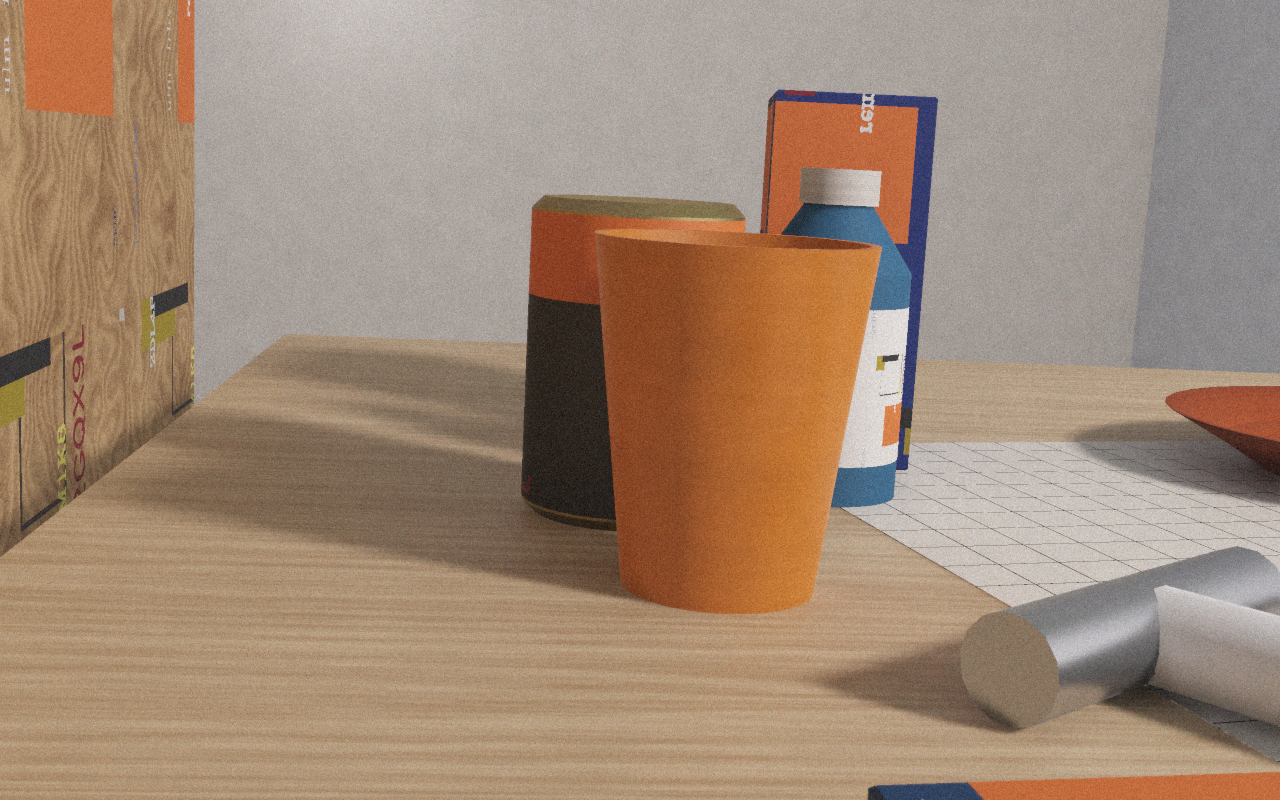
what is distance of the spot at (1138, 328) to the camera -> 425.8 centimeters
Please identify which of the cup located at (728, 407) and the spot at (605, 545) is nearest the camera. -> the cup located at (728, 407)
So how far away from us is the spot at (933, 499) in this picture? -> 56.9 centimeters
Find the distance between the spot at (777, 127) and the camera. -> 60.1 centimeters
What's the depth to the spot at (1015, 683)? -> 33.6 centimeters
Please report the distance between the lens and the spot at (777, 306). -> 39.0 centimeters
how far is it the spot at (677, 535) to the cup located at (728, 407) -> 4.0 centimeters
